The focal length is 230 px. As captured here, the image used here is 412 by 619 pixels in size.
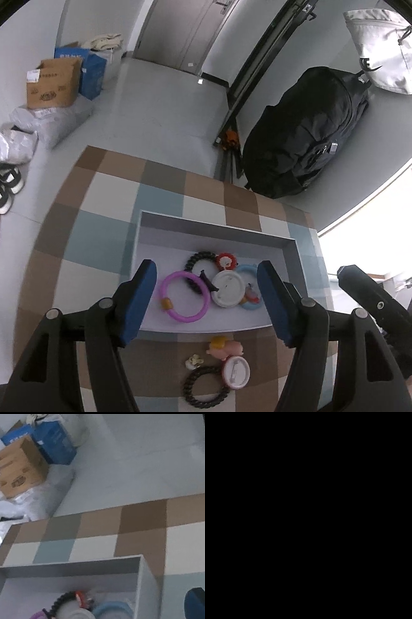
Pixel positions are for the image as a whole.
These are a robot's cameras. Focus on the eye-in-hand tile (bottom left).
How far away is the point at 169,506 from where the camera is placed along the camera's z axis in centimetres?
28.5

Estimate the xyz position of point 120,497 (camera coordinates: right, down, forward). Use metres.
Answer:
(0.083, -0.087, 1.038)

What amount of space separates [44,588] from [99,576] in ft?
0.291

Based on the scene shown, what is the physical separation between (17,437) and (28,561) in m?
1.138

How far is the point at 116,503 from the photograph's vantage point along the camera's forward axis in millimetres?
1018

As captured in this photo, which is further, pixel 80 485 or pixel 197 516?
pixel 80 485

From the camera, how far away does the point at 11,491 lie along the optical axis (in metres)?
1.176

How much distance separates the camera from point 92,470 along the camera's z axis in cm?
129.2

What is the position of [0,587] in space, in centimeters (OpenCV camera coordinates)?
(-12.4, 8.6, 25.3)

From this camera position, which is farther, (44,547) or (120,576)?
(44,547)

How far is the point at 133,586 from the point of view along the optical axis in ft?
0.697

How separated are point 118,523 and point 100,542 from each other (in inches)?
1.39

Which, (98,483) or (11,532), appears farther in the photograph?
(98,483)

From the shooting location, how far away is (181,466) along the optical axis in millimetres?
995

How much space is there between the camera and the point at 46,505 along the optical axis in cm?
111.1

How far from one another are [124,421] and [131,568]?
1.593 meters

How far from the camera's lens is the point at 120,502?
39.67 inches

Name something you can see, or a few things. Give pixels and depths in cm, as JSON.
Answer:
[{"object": "grey box", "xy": [149, 580], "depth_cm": 18.1}]
